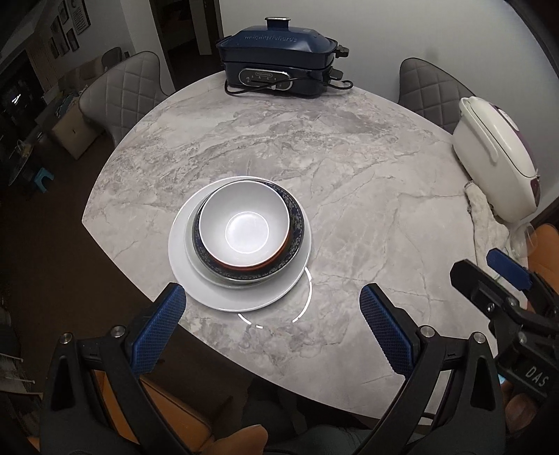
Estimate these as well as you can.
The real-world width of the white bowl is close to 11 cm.
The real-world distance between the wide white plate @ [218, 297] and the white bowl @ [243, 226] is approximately 11 cm.
